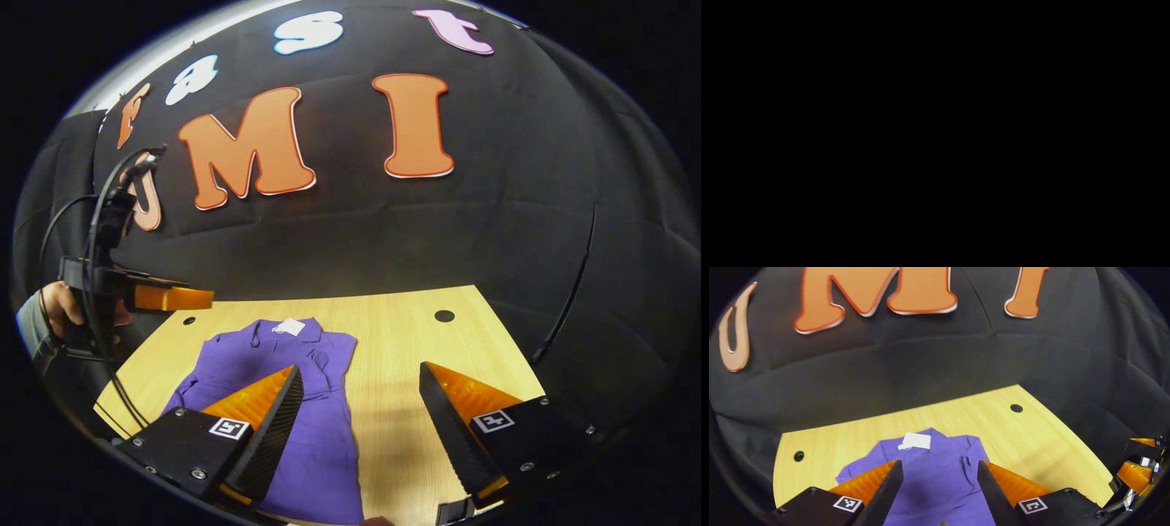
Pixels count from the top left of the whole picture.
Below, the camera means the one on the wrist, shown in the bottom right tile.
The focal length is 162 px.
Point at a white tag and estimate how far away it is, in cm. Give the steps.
Pixel: (916, 441)
Opposite edges: (901, 441), (931, 440)
Apparent size = sqrt((931 - 901)**2 + (441 - 440)**2) = 30 px
Real size ~ 9.4 cm
Depth = focal length * real size / apparent size = 162 * 9.4 / 30 = 50.8 cm
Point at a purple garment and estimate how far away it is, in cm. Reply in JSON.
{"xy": [942, 497], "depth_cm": 34.0}
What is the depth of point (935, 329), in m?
0.379
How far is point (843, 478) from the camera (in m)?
0.355
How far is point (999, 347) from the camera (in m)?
0.482
